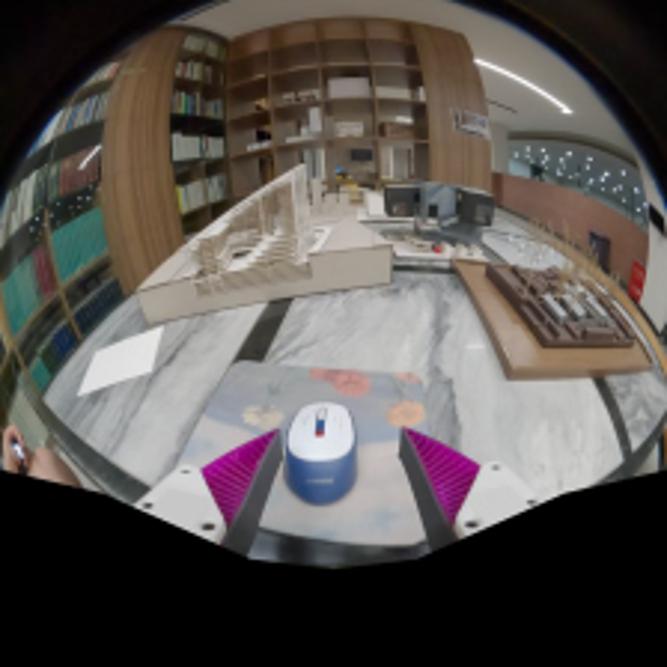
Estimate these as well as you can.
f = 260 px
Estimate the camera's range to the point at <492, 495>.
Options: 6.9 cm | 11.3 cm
6.9 cm
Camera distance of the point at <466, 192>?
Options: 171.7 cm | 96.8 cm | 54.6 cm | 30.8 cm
54.6 cm
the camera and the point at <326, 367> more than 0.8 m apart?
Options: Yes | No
No
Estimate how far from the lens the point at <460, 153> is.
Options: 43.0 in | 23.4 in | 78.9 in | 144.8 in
78.9 in
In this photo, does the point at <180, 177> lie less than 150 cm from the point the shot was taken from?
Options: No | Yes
No
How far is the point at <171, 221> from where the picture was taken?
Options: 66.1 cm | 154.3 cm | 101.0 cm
154.3 cm
